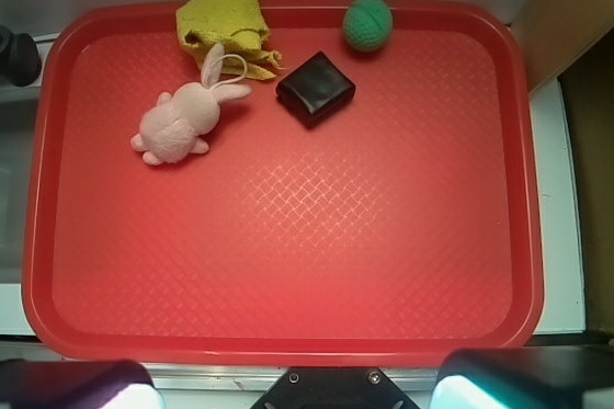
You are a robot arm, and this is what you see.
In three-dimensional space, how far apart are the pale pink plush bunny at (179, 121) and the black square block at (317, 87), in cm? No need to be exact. Around 11 cm
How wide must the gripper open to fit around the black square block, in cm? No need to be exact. Around 5 cm
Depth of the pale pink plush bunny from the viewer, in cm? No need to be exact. Around 27 cm
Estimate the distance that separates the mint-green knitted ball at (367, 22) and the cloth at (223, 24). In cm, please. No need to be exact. Around 12 cm
